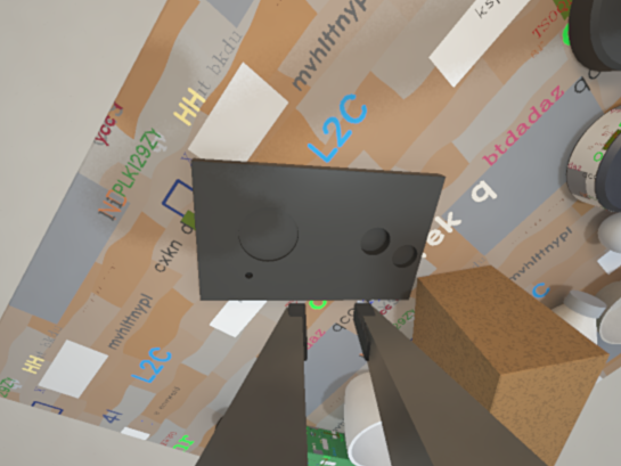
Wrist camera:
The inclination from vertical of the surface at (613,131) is 1 deg.
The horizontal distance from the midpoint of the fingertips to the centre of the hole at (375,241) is 7.8 cm.
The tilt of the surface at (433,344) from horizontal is 90 deg.
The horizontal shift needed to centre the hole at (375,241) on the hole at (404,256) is 3.4 cm.
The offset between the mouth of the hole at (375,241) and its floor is 0.9 cm.
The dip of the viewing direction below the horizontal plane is 64 deg.
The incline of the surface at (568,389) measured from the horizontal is 0 deg.
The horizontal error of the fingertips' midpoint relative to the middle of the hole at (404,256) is 11.2 cm.
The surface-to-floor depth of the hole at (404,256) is 0.7 cm.
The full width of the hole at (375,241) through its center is 2.7 cm.
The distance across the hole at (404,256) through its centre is 2.4 cm.
